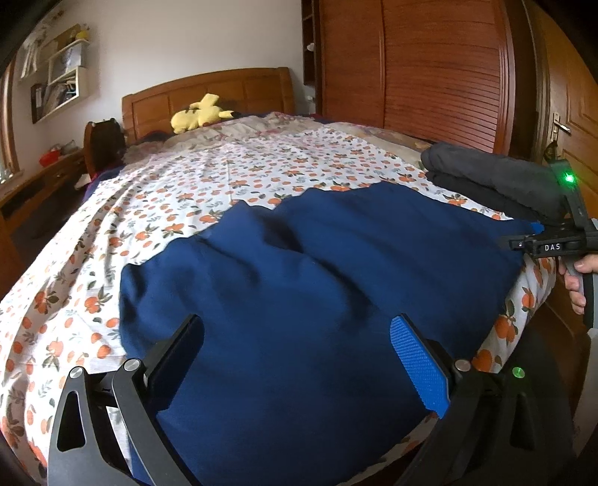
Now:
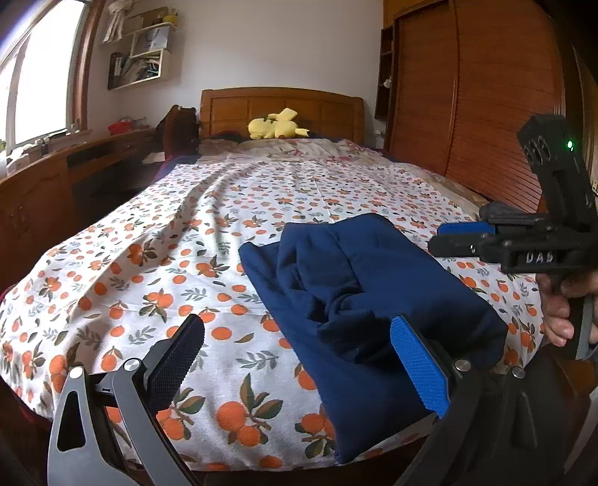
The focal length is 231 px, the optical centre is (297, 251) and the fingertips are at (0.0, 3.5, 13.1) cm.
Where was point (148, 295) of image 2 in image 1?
[49, 345]
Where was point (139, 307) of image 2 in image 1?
[43, 359]
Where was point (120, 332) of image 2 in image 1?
[33, 387]
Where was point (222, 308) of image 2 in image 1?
[91, 351]
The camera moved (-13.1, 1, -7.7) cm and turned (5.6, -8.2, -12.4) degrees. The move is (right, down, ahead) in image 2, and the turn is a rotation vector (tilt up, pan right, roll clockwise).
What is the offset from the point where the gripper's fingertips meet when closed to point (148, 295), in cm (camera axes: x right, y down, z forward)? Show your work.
Same point in image 1: (49, 345)
Lens distortion: too large to triangulate
Estimated depth: about 25.9 cm
Right of the camera: about -20.1 cm
Down from the camera: about 6.0 cm
From the fingertips = (right, down, depth) - fingertips = (-20.1, 6.0, 25.9) - (0.0, 3.5, 13.1) = (-20.1, 2.5, 12.8) cm
Between the fingers? no
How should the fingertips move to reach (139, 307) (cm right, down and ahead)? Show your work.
Same point in image 1: (43, 359)
Lens distortion: too large to triangulate
Estimated depth: about 23.6 cm
Right of the camera: about -20.0 cm
Down from the camera: about 7.1 cm
From the fingertips = (right, down, depth) - fingertips = (-20.0, 7.1, 23.6) - (0.0, 3.5, 13.1) = (-20.0, 3.6, 10.5) cm
Between the fingers? no
